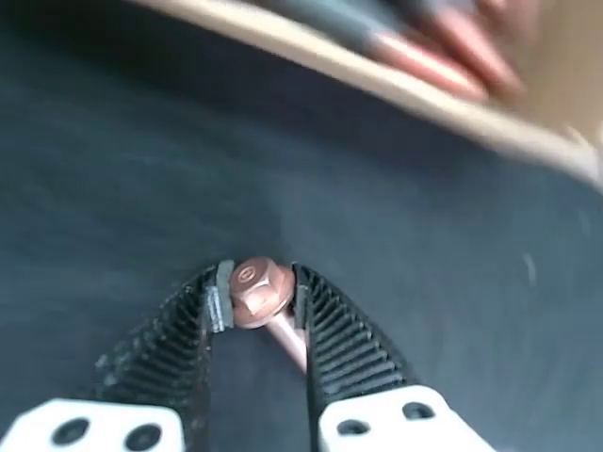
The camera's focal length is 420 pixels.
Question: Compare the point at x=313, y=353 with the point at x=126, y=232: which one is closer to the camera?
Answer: point at x=313, y=353

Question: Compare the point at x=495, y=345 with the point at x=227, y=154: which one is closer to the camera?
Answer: point at x=227, y=154

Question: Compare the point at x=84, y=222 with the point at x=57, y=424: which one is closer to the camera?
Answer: point at x=57, y=424

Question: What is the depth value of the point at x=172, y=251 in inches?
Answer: 4.8

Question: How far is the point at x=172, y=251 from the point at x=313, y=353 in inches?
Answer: 2.0

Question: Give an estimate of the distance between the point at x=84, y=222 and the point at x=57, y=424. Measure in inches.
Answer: 2.4

